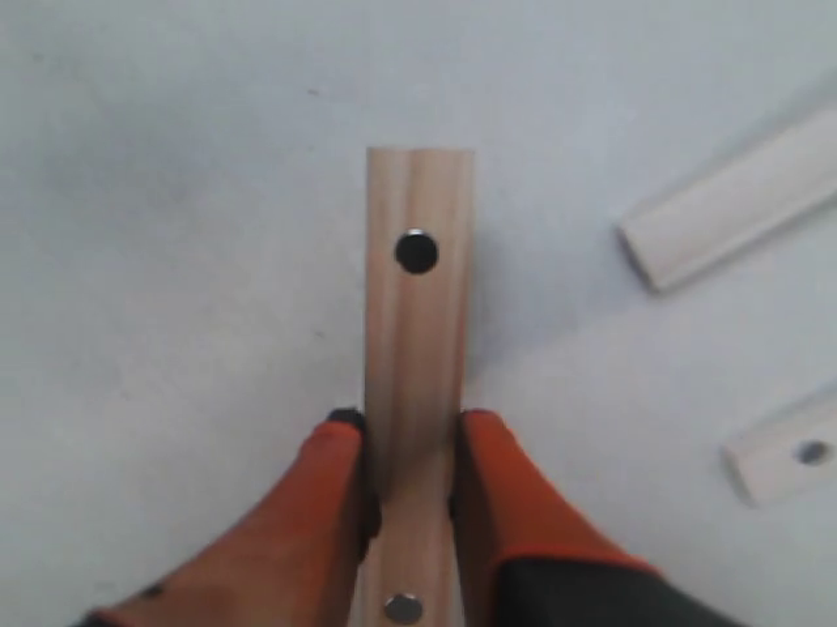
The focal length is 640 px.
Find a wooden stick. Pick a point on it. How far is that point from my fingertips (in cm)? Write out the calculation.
Where the fingertips would meet: at (413, 457), depth ≈ 12.0 cm
Wooden stick: at (420, 192), depth ≈ 9.9 cm
Ahead = object depth − fingertip depth = 9.9 − 12.0 = -2.1 cm
Right of the fingertips ≈ 0.1 cm
Down from the fingertips ≈ -4.6 cm
Total distance = √(ahead² + right² + down²) = √((-2.1)² + 0.1² + (-4.6)²) = 5.1 cm
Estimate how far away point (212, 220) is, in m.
0.14
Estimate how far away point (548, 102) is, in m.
0.14
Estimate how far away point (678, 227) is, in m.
0.15
